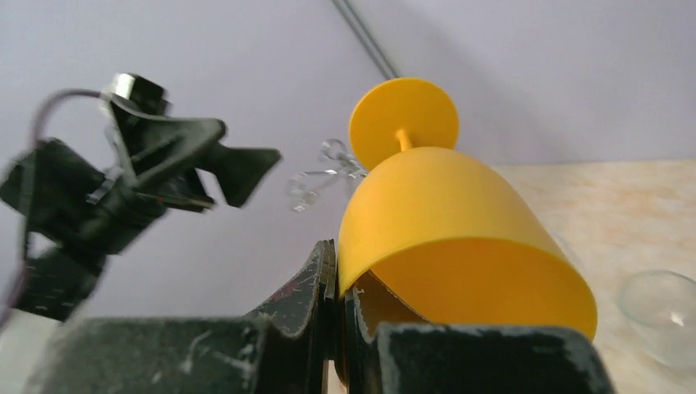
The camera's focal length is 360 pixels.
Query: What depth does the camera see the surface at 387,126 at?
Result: 23.6 centimeters
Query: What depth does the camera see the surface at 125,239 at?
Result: 35.6 centimeters
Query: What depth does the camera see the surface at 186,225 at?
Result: 72.3 centimeters
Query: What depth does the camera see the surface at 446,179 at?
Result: 11.7 centimeters
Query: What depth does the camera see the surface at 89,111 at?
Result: 64.4 centimeters
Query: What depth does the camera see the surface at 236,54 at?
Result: 74.9 centimeters
